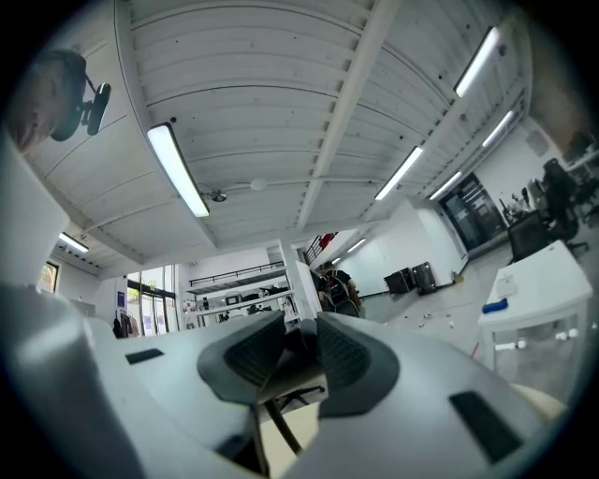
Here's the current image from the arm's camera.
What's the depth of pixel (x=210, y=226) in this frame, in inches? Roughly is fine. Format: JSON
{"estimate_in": 93}

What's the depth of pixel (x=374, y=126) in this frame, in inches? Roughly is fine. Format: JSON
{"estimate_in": 57}

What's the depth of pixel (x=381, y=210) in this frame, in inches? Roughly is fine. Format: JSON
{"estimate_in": 152}

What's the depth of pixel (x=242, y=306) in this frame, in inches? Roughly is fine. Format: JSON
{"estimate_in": 81}

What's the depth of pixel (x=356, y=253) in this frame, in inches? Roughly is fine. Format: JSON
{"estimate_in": 234}

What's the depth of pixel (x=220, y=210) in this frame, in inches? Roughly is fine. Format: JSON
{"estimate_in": 83}

